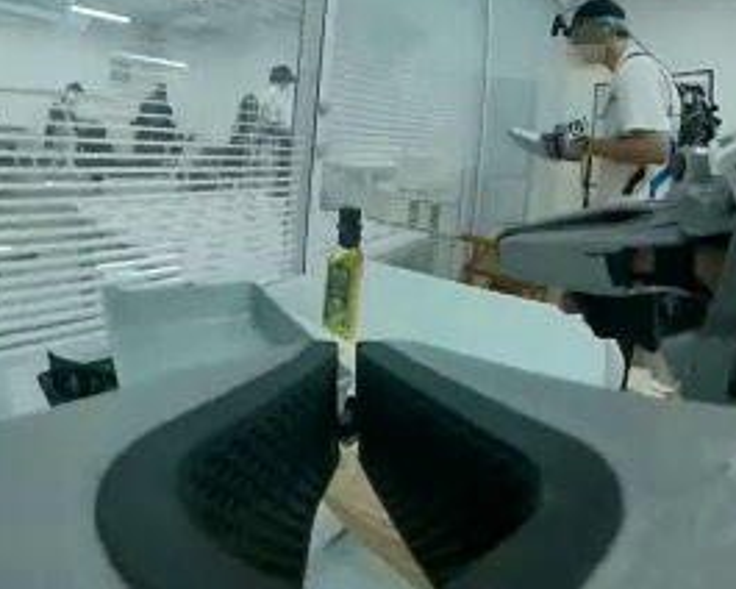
<question>What's the camera's distance to point (476, 126)?
[A] 5.2ft
[B] 2.6ft
[C] 10.3ft</question>
<answer>[A] 5.2ft</answer>
<question>Say which is more distant from the camera: point (717, 34) or point (423, 40).
[A] point (717, 34)
[B] point (423, 40)</question>
<answer>[A] point (717, 34)</answer>
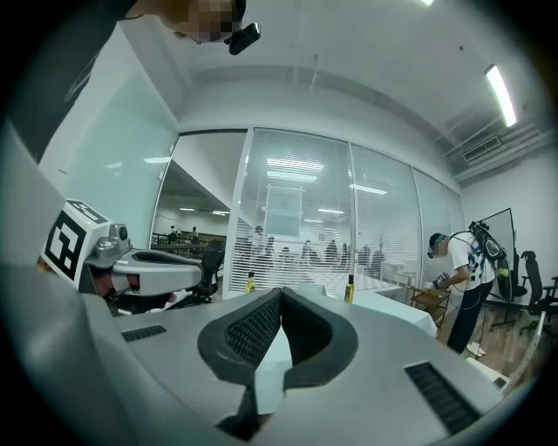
<question>What's the camera's distance to point (259, 269)?
[A] 1.6ft
[B] 3.5ft</question>
<answer>[B] 3.5ft</answer>
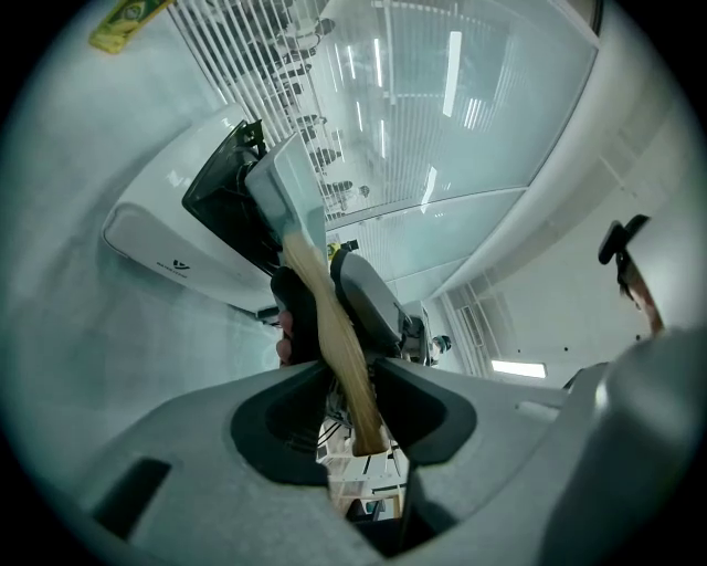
<question>What's the camera's distance to point (352, 201)?
[A] 5.1ft
[B] 2.4ft</question>
<answer>[B] 2.4ft</answer>
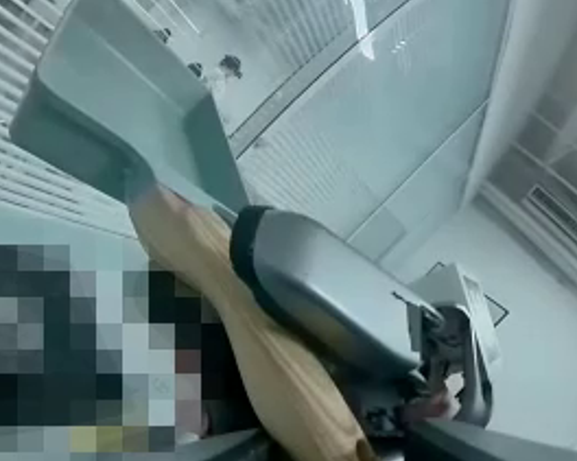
<question>What's the camera's distance to point (208, 75)?
[A] 8.4ft
[B] 4.3ft
[C] 2.2ft
[D] 1.1ft</question>
<answer>[C] 2.2ft</answer>
